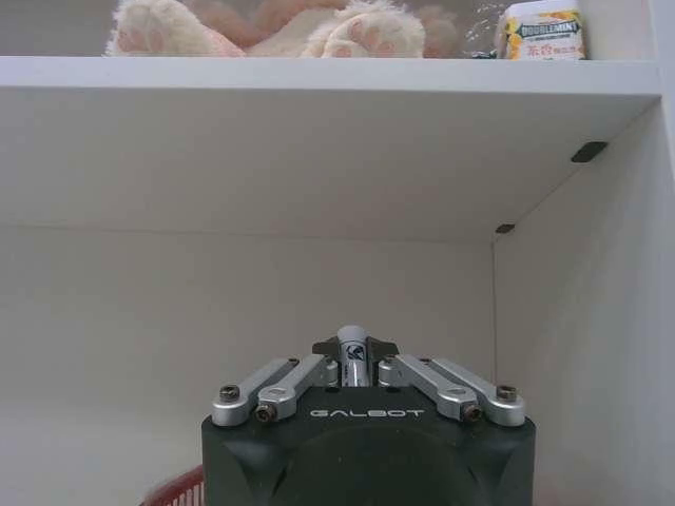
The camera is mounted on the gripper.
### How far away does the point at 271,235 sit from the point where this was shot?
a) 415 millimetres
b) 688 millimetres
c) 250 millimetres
a

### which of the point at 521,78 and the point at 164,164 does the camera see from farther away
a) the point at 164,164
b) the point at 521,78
a

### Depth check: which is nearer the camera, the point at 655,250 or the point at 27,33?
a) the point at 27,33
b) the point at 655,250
b

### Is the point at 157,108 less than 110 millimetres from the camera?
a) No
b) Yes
a

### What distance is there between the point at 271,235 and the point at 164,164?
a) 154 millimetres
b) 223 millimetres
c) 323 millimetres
a

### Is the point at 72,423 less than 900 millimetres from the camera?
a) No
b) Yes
b

